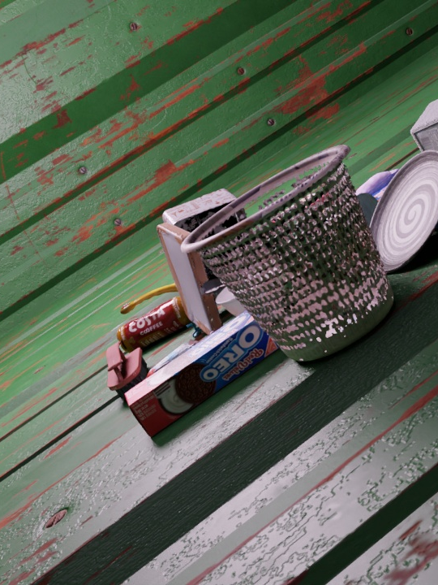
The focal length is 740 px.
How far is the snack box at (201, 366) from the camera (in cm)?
97.8
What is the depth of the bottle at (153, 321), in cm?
138.2
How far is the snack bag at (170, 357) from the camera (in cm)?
115.2
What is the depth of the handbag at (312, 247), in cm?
103.8
